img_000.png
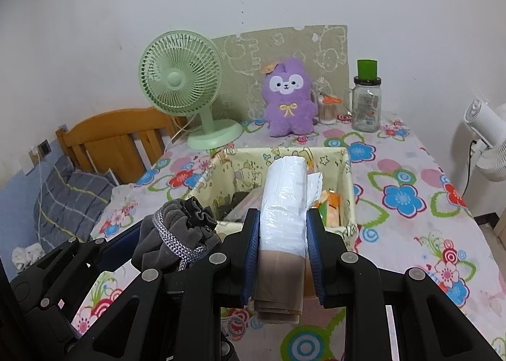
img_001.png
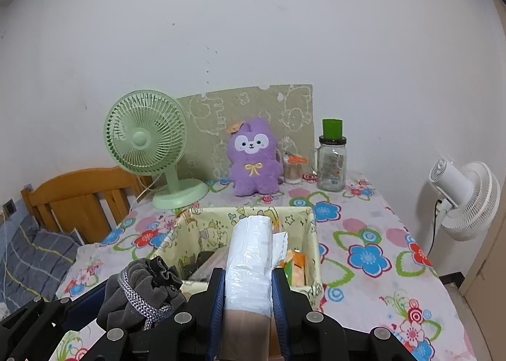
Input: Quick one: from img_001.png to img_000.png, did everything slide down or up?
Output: up
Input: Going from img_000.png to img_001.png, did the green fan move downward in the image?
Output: yes
